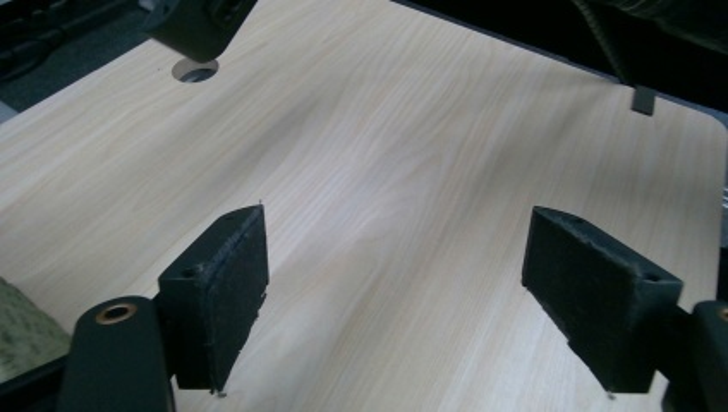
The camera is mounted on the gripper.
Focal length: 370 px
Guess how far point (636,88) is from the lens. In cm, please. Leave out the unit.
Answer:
42.1
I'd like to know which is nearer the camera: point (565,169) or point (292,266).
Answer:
point (292,266)
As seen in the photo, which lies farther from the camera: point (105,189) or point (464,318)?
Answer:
point (105,189)
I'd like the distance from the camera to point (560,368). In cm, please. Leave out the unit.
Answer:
25.0
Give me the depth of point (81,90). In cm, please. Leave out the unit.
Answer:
37.7
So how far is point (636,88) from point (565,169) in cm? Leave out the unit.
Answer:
17.3
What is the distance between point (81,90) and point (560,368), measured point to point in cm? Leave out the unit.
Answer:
49.6
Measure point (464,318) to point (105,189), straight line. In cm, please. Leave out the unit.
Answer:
30.7
